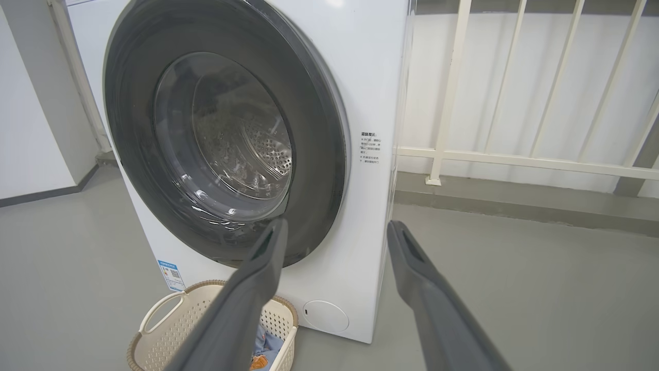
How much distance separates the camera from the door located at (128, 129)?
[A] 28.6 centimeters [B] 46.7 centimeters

[B] 46.7 centimeters

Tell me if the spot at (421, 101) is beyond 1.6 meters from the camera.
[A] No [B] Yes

[A] No

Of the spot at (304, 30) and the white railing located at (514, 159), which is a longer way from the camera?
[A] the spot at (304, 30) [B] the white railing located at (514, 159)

[B] the white railing located at (514, 159)

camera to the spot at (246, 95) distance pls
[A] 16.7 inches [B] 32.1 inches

[A] 16.7 inches

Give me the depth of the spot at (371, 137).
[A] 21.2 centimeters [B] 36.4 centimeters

[B] 36.4 centimeters

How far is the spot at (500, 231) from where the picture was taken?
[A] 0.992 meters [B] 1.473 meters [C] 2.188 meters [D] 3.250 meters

[A] 0.992 meters

